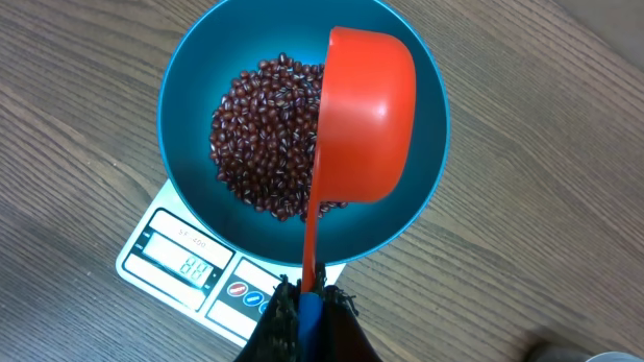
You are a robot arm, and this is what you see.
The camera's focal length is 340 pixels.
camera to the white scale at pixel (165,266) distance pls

Approximately 25 centimetres

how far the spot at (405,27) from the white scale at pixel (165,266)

Approximately 24 centimetres

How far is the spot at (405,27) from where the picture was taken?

Approximately 20 centimetres

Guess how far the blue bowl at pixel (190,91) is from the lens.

Approximately 20 centimetres

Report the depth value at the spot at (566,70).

Approximately 34 centimetres

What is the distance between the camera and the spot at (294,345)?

Approximately 6 centimetres

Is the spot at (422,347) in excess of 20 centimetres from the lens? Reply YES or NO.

YES

